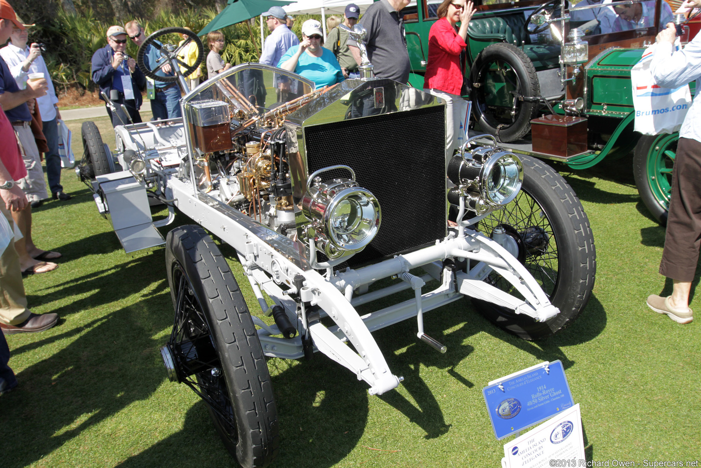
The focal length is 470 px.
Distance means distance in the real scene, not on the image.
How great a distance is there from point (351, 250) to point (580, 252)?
123 cm

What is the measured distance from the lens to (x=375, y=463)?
2047mm

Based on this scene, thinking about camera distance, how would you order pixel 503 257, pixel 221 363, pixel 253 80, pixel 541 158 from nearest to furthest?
1. pixel 221 363
2. pixel 503 257
3. pixel 253 80
4. pixel 541 158

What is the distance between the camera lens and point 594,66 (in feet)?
14.5

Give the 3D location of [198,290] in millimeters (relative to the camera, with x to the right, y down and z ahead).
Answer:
(-623, 232, 1929)

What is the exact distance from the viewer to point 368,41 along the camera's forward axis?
477 centimetres

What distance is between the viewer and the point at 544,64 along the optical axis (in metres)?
5.62

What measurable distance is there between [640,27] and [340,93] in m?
4.50

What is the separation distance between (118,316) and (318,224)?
2256mm

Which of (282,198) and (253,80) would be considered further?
(253,80)

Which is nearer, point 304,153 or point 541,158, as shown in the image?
point 304,153

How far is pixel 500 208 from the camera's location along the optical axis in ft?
7.72

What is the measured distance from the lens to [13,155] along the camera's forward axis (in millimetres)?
3441

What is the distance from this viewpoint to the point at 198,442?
2.22 meters

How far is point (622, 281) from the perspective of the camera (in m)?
3.31

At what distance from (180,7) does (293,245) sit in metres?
32.0

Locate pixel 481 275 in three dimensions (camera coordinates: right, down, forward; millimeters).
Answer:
(716, 229, 2580)

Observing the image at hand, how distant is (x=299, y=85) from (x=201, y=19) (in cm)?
1616

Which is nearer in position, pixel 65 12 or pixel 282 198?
pixel 282 198

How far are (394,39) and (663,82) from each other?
2737 mm

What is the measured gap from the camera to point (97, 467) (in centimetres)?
214

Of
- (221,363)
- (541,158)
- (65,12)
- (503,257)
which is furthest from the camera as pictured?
(65,12)

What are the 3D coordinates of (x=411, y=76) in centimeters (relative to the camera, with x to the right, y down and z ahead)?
(82, -211, 633)
